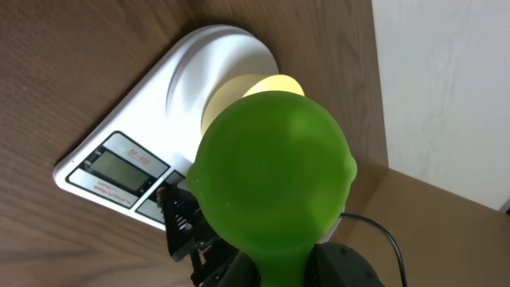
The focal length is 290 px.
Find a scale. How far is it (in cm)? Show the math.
Pixel: (133, 158)
Opposite edges: (103, 206), (234, 27)
Size in pixels = sqrt((234 - 103)^2 + (206 - 27)^2) = 222 px
True size ≈ 20.1 cm
Distance from the camera = focal length * true size / size in pixels = 290 * 20.1 / 222 = 26.3 cm
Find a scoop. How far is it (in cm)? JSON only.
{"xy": [272, 173], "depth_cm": 7.8}
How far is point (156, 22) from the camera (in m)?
0.241
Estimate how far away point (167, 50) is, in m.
0.257
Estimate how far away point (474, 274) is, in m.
0.791
